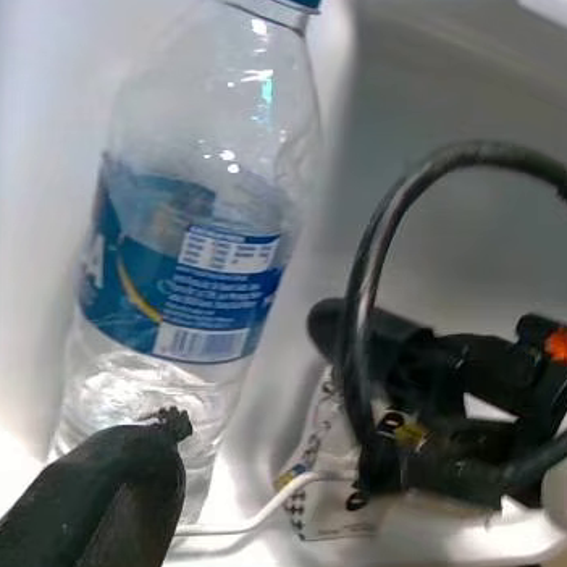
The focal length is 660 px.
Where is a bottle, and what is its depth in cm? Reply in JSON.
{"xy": [212, 149], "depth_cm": 17.9}
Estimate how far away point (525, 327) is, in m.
0.220
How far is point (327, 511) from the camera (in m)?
0.295
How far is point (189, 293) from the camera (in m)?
0.199
